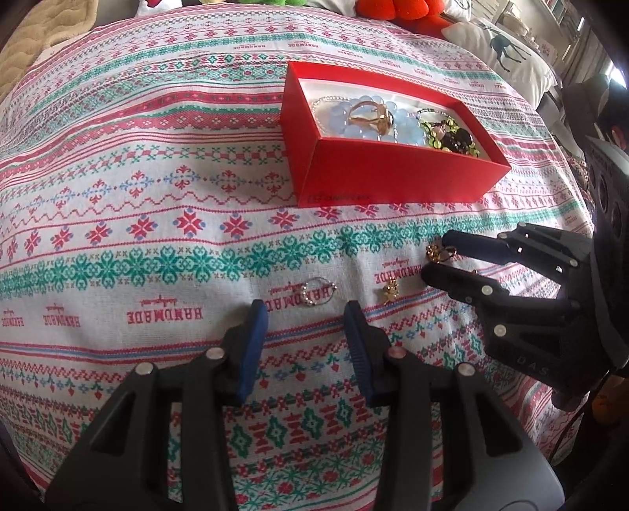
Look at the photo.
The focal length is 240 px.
the surface at (476, 200) or the surface at (145, 193) farther away	surface at (476, 200)
spatial distance the surface at (159, 283) to the surface at (251, 122) (mm)	139
pixel of the patterned cloth	(138, 236)
